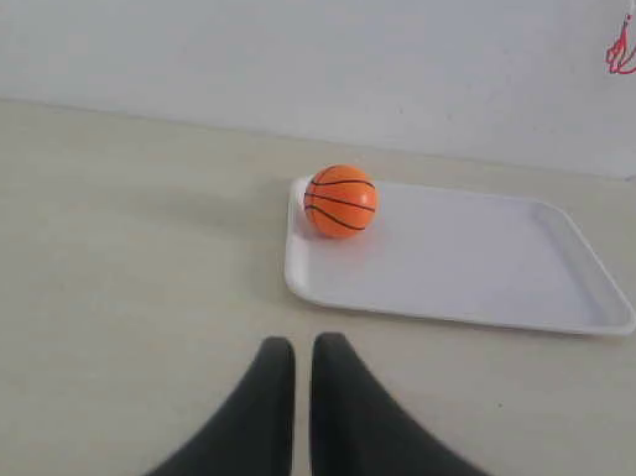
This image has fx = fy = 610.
Input: How far must I push the gripper forward so the fingertips line up with the orange ball, in cm?
Output: 35.9 centimeters.
Input: how far left-right is the orange ball relative to the hand
Use cm.
Output: 2.7 centimeters to the right.
